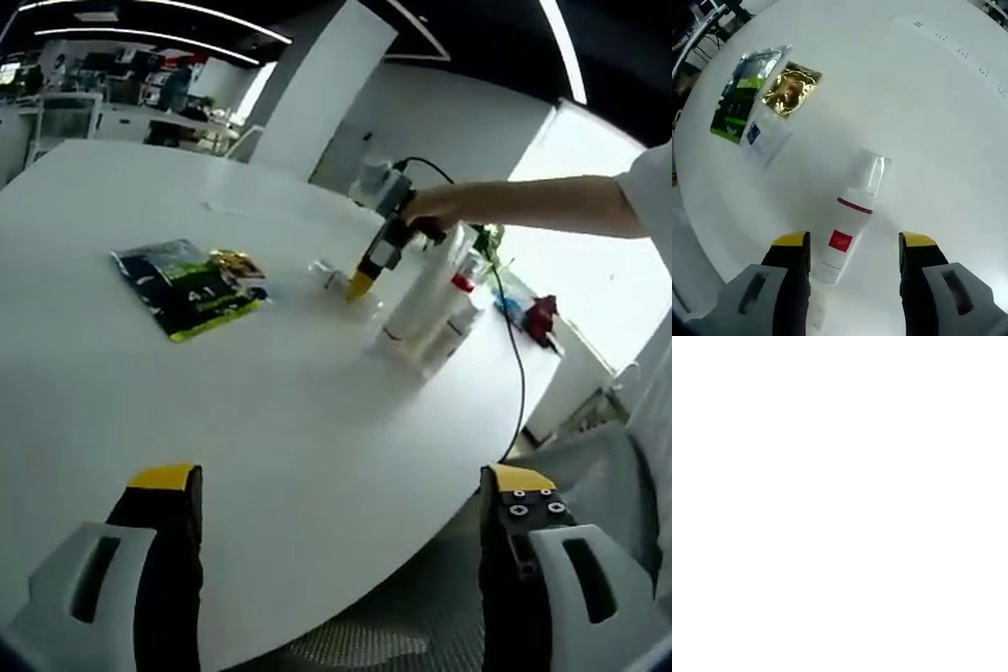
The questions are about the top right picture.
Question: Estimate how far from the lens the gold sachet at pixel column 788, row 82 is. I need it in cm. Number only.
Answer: 15

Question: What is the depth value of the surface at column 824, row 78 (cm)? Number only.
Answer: 14

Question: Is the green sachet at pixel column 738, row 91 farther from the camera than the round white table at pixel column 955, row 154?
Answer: Yes.

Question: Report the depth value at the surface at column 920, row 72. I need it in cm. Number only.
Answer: 12

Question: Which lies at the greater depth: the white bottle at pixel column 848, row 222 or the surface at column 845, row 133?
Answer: surface at column 845, row 133

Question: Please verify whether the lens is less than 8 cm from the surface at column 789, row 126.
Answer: No.

